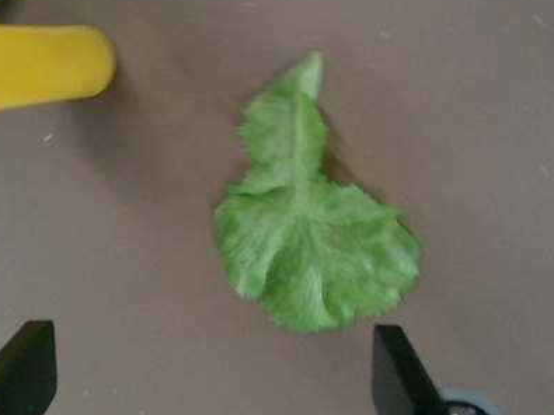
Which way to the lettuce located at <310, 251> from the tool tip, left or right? right
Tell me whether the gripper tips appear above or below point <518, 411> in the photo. above
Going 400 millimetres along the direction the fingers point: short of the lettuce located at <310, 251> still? no
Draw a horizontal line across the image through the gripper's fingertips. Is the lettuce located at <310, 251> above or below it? above
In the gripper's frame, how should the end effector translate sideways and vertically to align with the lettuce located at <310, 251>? right by 46 millimetres and down by 29 millimetres
